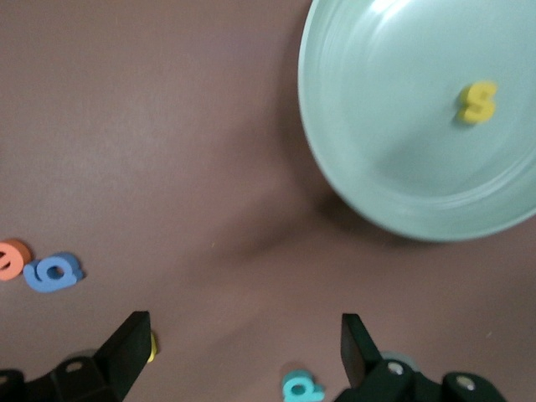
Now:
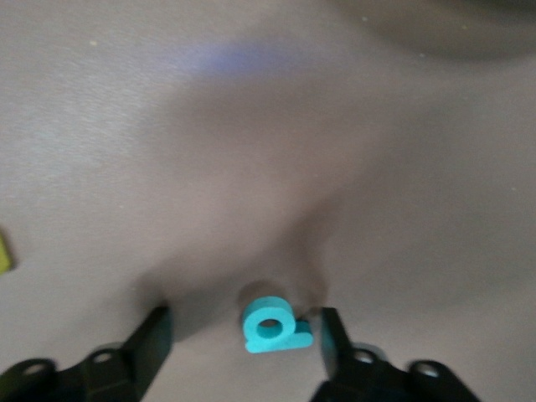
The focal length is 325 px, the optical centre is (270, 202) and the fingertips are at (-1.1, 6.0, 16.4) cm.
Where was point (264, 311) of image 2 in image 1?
[295, 379]
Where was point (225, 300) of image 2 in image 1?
[272, 372]
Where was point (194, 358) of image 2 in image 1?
out of view
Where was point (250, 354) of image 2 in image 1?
out of view
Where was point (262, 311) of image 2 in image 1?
[294, 380]
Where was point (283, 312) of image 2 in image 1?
[306, 380]
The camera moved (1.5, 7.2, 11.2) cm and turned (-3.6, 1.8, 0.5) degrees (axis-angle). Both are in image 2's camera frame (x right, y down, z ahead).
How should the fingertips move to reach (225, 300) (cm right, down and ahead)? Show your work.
Same point in image 1: (272, 372)
Lens distortion: small
Without the rotation = (272, 372) rotated by (3.6, -1.8, -0.5) degrees = (263, 347)
Shift in y = 347 − 300 = 47 px
Pixels from centre = 347 − 202 = 145 px
Depth = (focal length × move down − pixels from centre × move ahead) / shift = (325 × 7.2 − 145 × 11.2) / 47 = (2340 − 1624) / 47 = 716 / 47 = 15.2 cm
Right of the camera = (x − centre x) × depth / focal length = (225 − 270) × 15.2 / 325 = -2.1 cm
Down from the camera = (y − centre y) × depth / focal length = (300 − 202) × 15.2 / 325 = 4.6 cm
Offset = (right, down, depth) − fingertips = (-2.1, 4.6, 15.2) − (-1.1, 6.0, 16.4) = (-1.0, -1.4, -1.2) cm
Between the fingers? maybe
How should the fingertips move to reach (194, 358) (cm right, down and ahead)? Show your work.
Same point in image 1: out of view, so can't triangulate
Depth ≈ 15.7 cm
Right of the camera = (x − centre x) × depth / focal length = (194 − 270) × 15.7 / 325 = -3.7 cm
Down from the camera = (y − centre y) × depth / focal length = (358 − 202) × 15.7 / 325 = 7.5 cm
Offset = (right, down, depth) − fingertips = (-3.7, 7.5, 15.7) − (-1.1, 6.0, 16.4) = (-2.6, 1.5, -0.7) cm
Between the fingers? maybe
